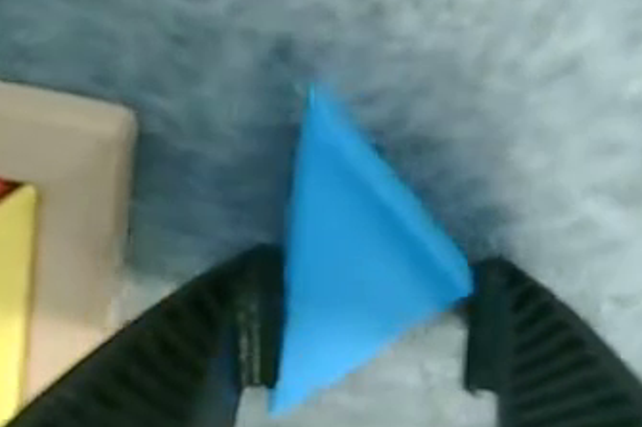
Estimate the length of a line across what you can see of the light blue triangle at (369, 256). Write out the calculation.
True size ~ 2.5 cm
Opposite edges: (283, 248), (468, 267)
Size in the image = sqrt((468 - 283)**2 + (267 - 248)**2) = 186 px
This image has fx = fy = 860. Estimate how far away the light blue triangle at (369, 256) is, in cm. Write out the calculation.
Depth = focal length * true size / size in the image = 860 * 2.5 / 186 = 11.6 cm
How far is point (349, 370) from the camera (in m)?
0.117
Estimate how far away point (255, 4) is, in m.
0.106
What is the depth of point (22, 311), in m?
0.113
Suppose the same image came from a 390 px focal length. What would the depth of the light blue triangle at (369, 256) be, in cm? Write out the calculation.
Depth = focal length * true size / size in the image = 390 * 2.5 / 186 = 5.2 cm
